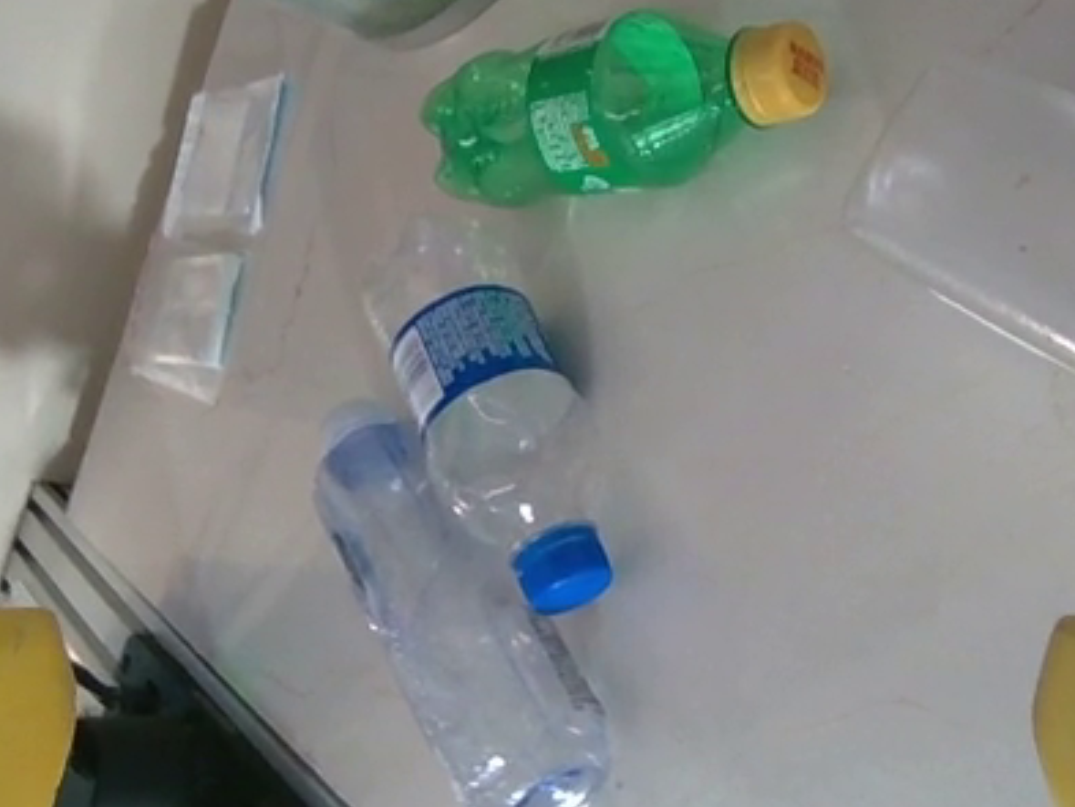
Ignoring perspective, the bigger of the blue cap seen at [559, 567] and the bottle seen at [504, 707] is the bottle.
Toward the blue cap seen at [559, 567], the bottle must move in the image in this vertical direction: up.
